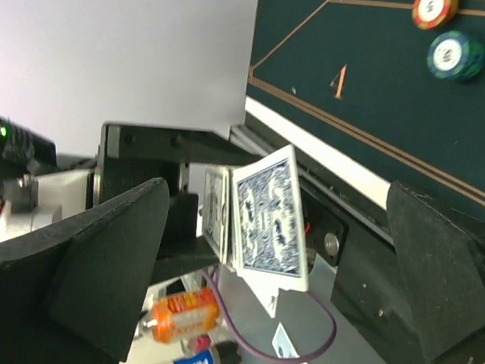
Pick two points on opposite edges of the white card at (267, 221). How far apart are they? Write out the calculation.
True size ≈ 6.5 cm
Edge pixels: (263, 158), (272, 284)
Size in the image = √((272 - 263)² + (284 - 158)²) = 126 px
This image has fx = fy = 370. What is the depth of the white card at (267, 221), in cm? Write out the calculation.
Depth = focal length · true size / size in the image = 370 · 6.5 / 126 = 19.1 cm
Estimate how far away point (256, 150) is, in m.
0.69
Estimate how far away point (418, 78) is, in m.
0.38
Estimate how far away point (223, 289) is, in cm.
88.2
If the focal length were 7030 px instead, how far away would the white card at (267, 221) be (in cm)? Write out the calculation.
Depth = focal length · true size / size in the image = 7030 · 6.5 / 126 = 362.7 cm
